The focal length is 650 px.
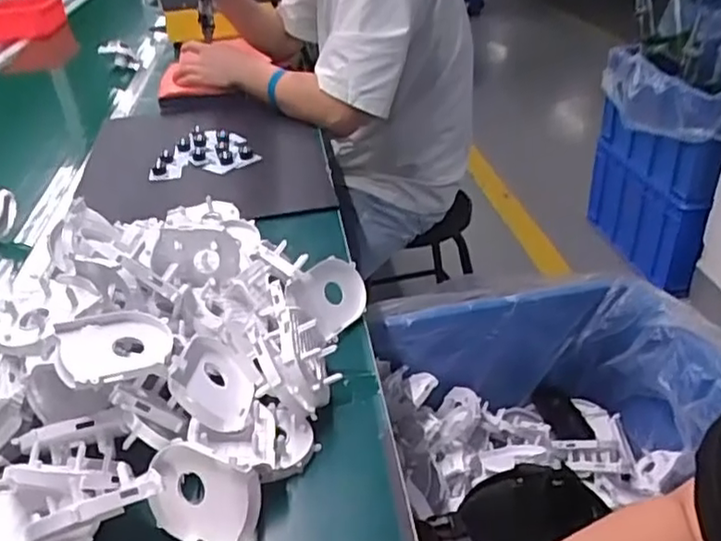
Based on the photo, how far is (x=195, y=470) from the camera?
429 millimetres

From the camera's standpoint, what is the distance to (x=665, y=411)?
847mm

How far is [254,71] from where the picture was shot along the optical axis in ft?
3.726

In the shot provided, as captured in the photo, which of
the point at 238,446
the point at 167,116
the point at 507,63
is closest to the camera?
the point at 238,446

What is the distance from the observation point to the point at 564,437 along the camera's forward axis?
2.896 feet

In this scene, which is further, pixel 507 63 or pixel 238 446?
pixel 507 63

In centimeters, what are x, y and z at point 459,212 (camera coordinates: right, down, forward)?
(19.7, -11.6, 131.8)

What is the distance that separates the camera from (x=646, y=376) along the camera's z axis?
849mm

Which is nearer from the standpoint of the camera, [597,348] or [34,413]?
[34,413]

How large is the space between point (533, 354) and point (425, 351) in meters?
0.164

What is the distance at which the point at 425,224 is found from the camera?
128.3 cm

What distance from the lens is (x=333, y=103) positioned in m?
1.048

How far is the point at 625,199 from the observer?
167.4 centimetres

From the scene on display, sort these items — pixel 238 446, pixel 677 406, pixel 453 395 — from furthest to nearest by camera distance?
pixel 453 395, pixel 677 406, pixel 238 446

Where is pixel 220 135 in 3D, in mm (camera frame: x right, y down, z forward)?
(-216, -208, 1001)

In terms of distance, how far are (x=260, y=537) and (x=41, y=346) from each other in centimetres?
21.8

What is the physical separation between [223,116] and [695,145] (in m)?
1.012

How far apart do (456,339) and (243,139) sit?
46.0cm

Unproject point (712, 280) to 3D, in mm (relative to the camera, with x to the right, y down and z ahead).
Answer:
(816, 25, 1554)

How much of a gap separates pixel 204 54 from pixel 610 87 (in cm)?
98.9

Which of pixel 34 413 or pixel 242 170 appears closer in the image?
pixel 34 413

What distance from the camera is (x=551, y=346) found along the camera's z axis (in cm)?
93.7

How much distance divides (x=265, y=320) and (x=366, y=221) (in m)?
0.660
